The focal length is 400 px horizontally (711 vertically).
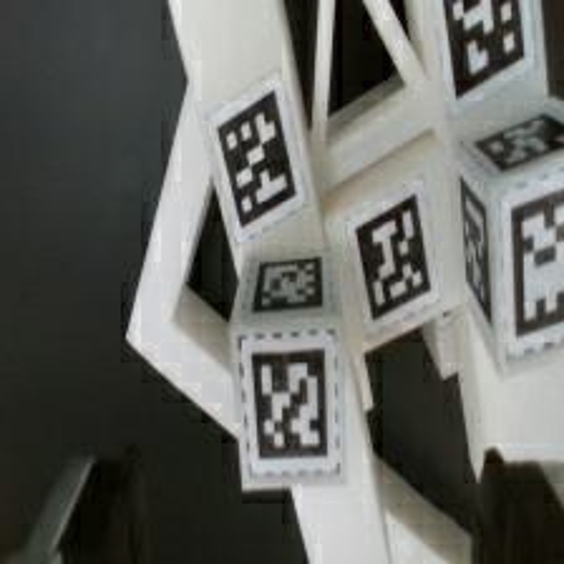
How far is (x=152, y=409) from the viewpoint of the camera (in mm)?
266

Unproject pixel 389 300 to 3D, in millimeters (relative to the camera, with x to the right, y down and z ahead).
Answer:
(35, 4, 134)

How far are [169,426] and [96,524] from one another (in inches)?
8.13

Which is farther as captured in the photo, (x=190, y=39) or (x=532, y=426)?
(x=532, y=426)

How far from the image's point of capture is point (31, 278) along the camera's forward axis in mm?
251

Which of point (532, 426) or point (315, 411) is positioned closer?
point (315, 411)

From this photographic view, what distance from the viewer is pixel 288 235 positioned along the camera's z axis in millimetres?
130

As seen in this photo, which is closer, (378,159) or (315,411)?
(315,411)

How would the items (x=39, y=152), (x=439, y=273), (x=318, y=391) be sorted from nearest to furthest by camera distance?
(x=318, y=391) → (x=439, y=273) → (x=39, y=152)

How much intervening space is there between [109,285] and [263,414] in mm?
175

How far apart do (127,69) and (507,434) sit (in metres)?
0.208

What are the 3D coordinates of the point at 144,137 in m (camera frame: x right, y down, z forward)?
(-0.081, -0.045, 0.228)

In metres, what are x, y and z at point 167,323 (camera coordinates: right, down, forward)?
(-0.065, 0.014, 0.218)

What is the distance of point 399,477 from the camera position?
10.47 inches

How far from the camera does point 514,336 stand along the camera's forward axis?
0.101m

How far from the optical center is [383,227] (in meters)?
0.128

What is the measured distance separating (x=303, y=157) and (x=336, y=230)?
0.017m

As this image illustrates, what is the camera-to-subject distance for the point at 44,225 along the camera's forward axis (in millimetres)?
243

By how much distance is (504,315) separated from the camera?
100 mm

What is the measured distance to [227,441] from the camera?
26.9cm

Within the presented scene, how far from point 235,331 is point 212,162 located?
3.8 cm

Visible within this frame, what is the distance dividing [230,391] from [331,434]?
12.4 cm

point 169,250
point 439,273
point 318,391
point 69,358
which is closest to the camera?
point 318,391
